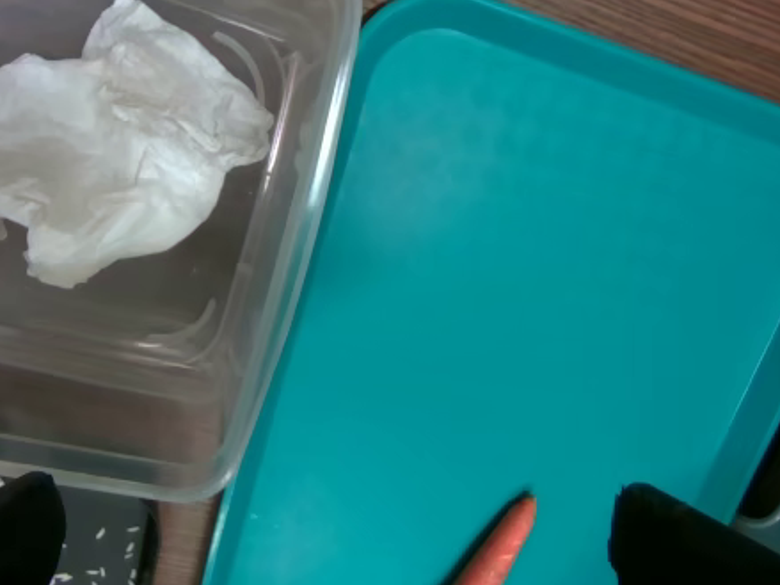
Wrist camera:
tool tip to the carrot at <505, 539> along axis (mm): 164
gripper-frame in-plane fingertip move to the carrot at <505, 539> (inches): right 3.7, down 7.6
